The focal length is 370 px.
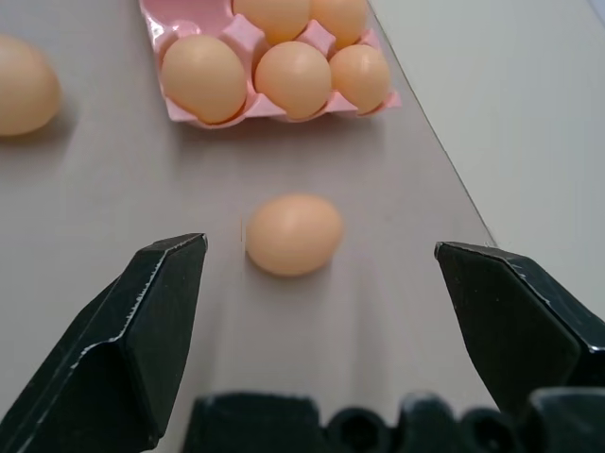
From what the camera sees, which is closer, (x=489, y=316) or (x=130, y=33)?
(x=489, y=316)

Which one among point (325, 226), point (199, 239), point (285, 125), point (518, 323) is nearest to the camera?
point (518, 323)

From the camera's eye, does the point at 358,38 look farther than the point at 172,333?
Yes

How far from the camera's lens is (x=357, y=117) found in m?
0.246

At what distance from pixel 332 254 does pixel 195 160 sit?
0.281 feet

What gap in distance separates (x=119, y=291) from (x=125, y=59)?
0.595ft

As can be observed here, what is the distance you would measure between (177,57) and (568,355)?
0.179 meters

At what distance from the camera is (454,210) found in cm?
24.9

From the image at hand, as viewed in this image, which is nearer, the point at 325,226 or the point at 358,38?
the point at 325,226

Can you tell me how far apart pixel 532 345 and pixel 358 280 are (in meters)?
0.133

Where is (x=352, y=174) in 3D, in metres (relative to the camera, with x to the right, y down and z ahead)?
(0.033, -0.031, 0.226)

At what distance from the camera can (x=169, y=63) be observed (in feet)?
0.559

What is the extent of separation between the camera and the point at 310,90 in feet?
0.622

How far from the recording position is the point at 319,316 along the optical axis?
0.183m

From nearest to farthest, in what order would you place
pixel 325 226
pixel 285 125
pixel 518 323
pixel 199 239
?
pixel 518 323
pixel 199 239
pixel 325 226
pixel 285 125

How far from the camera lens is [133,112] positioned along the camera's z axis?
7.50 inches

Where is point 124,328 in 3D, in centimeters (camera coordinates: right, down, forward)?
(-2.7, 1.6, 5.8)

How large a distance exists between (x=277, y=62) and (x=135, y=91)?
7.7 cm

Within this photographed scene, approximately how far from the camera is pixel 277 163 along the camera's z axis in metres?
0.210

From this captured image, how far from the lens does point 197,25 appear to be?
7.65 inches

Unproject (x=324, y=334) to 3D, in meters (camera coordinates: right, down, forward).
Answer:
(0.013, 0.053, 0.181)

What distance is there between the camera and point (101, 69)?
19.2 centimetres
